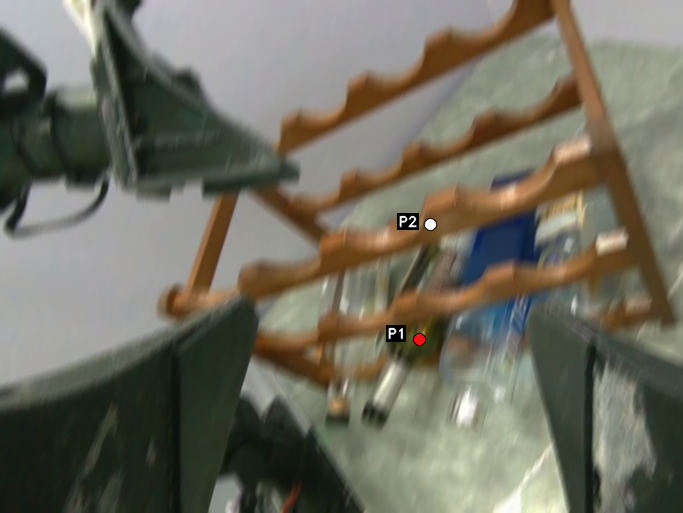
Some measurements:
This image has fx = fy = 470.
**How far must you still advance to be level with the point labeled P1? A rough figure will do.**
18 centimeters

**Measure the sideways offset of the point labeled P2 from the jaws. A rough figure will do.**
Right 2 centimeters

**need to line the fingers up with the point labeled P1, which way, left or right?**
Right

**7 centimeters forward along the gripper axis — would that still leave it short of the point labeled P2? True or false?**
True

